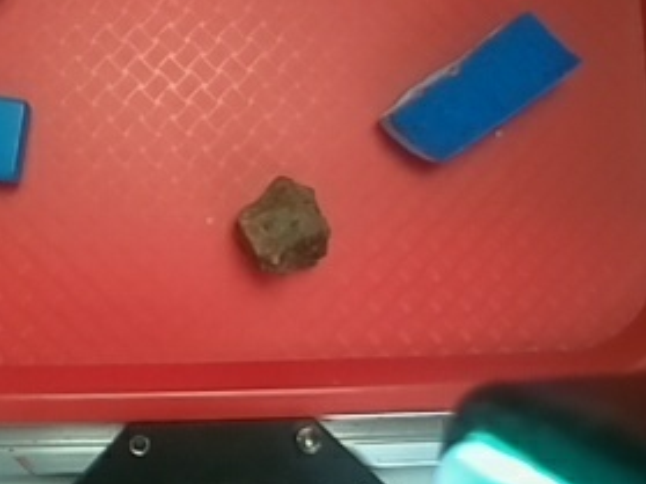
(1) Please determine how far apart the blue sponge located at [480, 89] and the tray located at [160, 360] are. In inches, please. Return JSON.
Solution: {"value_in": 6.1}
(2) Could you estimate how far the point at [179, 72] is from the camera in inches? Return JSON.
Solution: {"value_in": 11.1}
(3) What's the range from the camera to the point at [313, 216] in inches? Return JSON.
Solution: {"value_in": 10.5}
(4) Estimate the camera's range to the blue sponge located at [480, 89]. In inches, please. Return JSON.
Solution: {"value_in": 11.6}
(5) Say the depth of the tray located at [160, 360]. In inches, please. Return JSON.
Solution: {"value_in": 10.9}
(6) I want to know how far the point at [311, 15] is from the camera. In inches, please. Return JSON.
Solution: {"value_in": 11.5}
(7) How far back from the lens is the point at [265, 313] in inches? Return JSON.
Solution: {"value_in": 11.2}
